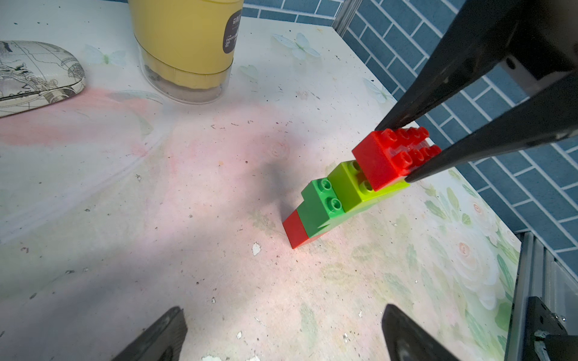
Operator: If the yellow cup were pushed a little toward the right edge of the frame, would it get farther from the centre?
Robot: no
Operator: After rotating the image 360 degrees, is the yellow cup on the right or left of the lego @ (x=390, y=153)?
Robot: left
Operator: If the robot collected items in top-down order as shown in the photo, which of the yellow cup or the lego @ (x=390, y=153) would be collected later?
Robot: the lego
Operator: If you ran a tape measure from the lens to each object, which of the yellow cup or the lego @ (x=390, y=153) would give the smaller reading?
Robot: the lego
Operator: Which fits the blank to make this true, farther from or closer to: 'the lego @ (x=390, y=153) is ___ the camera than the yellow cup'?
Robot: closer to
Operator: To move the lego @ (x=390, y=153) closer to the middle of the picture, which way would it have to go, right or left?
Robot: left
